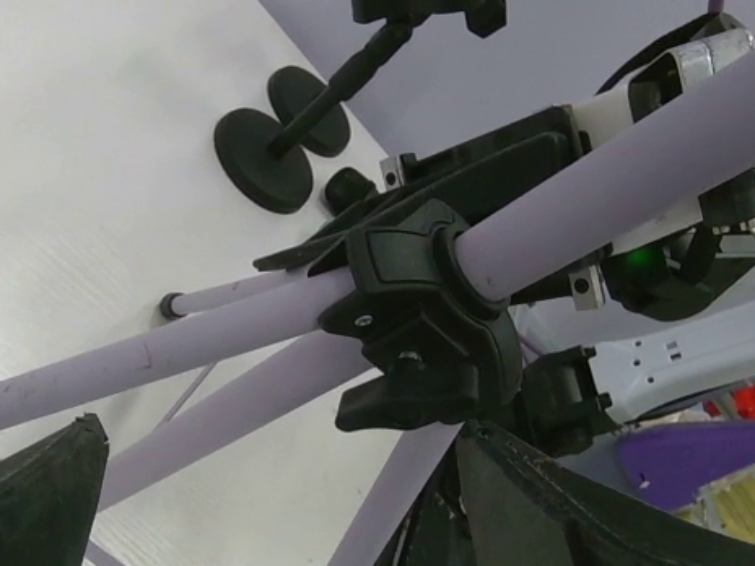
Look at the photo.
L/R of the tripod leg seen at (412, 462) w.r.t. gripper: Right
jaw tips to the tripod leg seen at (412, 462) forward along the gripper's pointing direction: 0.6 inches
